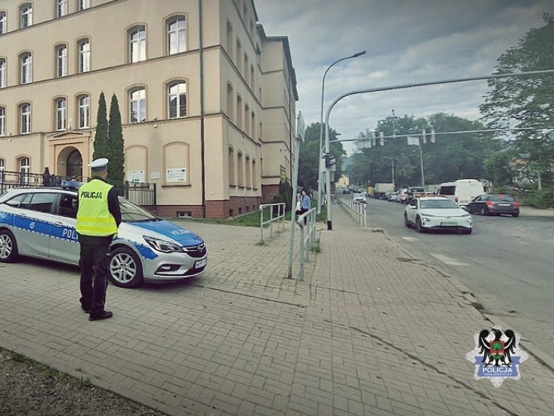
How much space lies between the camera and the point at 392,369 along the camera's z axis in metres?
3.18

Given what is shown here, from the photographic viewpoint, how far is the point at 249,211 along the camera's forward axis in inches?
888

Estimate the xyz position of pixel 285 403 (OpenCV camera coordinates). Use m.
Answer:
(0.06, 1.49, 2.51)

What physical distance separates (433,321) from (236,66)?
64.7 feet

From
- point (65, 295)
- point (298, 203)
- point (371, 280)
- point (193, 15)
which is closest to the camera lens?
point (65, 295)

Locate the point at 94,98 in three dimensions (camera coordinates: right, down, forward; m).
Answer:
(-10.85, -6.54, 19.18)

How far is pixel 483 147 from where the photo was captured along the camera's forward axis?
62.8 metres

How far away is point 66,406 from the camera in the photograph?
229 centimetres

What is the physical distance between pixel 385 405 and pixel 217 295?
9.99 ft

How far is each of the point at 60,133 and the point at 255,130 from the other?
1338 cm

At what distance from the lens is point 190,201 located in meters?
17.1

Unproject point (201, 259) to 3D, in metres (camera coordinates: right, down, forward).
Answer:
(-1.27, 0.87, 5.44)

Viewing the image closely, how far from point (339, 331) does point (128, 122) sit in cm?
1824

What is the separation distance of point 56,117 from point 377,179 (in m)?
67.3

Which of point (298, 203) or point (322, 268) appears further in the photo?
point (298, 203)

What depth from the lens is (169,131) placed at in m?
17.5

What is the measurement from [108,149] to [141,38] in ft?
23.8

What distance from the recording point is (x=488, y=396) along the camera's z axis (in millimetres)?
2815

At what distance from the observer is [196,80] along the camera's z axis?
1742cm

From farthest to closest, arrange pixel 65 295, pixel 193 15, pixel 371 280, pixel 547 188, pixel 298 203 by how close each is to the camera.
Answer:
pixel 547 188, pixel 193 15, pixel 298 203, pixel 371 280, pixel 65 295

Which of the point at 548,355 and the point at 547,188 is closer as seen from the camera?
the point at 548,355

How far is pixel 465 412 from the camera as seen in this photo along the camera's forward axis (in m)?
2.57

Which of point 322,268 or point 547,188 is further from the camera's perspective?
point 547,188
